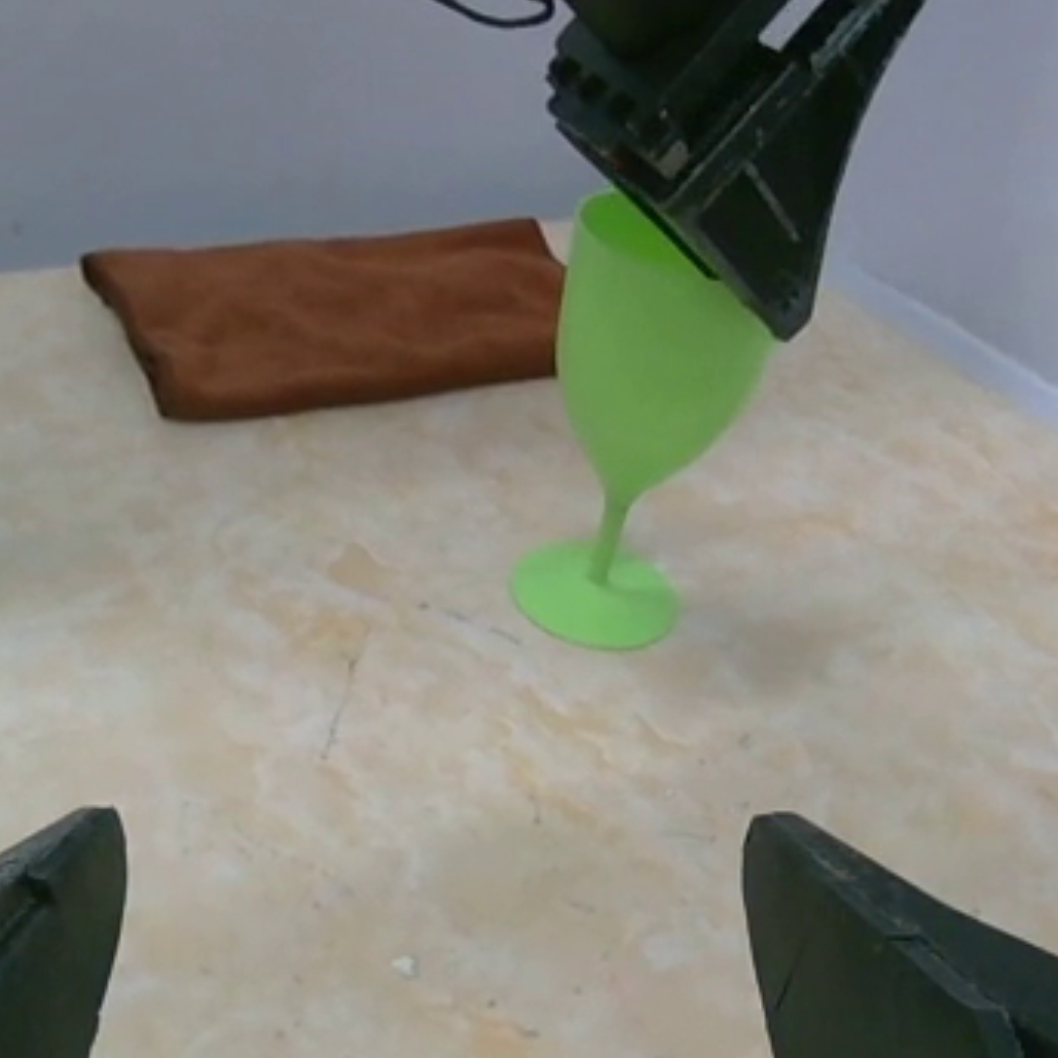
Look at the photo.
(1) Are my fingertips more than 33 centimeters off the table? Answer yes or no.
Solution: No
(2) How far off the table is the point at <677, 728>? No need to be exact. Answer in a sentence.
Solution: Relative to the table, the height of the point at <677, 728> is 0 centimeters.
